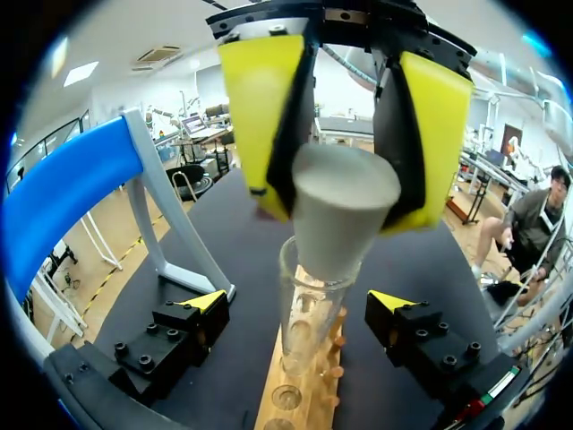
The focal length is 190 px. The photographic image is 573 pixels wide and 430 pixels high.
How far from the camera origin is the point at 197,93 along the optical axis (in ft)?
14.17

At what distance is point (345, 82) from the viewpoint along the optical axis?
148.35 inches

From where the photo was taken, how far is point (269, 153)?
0.221ft

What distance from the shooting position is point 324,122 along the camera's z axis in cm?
196.5

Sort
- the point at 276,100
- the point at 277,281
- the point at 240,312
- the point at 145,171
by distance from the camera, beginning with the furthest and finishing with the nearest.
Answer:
the point at 277,281 → the point at 240,312 → the point at 145,171 → the point at 276,100

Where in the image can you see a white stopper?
(345, 225)

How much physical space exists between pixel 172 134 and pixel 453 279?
3612 millimetres

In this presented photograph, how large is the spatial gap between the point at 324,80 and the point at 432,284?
517.5 cm

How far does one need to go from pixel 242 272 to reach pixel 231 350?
13.2 centimetres

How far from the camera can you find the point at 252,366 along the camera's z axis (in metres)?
0.18

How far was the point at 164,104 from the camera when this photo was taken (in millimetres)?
3390

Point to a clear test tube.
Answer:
[309,305]

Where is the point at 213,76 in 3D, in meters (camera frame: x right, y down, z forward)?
(-2.458, -4.406, 4.001)

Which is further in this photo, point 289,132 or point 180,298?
point 180,298

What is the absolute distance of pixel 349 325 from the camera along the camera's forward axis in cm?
22.1

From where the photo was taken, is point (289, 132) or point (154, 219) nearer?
point (289, 132)

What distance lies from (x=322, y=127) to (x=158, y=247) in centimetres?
169.3

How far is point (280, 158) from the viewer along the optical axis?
0.07 m

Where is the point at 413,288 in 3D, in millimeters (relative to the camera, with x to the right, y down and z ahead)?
(194, 106, 259)
